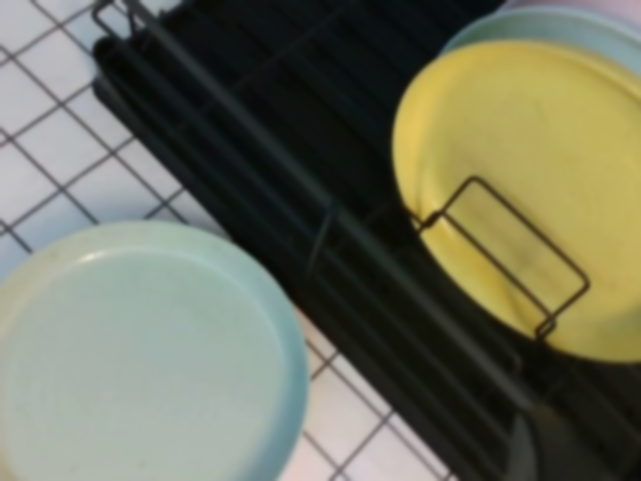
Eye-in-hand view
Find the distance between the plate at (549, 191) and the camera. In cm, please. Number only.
41.9
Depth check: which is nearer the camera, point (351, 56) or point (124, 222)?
point (124, 222)
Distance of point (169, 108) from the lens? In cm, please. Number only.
49.6
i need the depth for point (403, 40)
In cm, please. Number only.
56.0
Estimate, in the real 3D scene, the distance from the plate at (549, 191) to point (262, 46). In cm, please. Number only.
24.3
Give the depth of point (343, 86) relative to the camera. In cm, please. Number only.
53.7
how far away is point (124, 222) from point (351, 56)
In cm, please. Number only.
21.7
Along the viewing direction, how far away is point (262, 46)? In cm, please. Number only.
54.0
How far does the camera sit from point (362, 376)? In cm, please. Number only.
46.8
